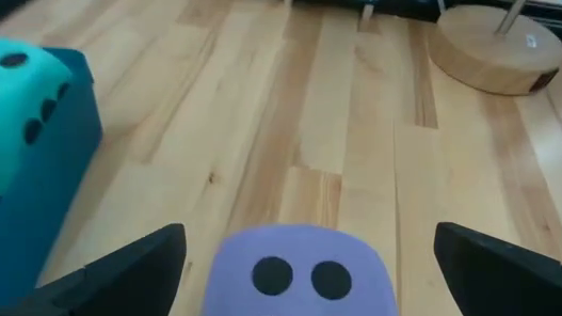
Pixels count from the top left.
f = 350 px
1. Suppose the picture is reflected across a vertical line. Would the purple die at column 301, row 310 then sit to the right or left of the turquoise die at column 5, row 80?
left
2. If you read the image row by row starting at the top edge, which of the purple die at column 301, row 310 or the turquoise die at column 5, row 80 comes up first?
the turquoise die
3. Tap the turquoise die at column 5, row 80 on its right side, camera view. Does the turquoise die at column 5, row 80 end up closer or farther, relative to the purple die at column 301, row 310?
farther
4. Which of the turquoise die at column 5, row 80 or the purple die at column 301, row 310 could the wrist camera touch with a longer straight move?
the turquoise die
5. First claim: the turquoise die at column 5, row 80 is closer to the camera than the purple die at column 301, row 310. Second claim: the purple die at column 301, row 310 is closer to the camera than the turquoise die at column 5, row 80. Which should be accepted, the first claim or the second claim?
the second claim
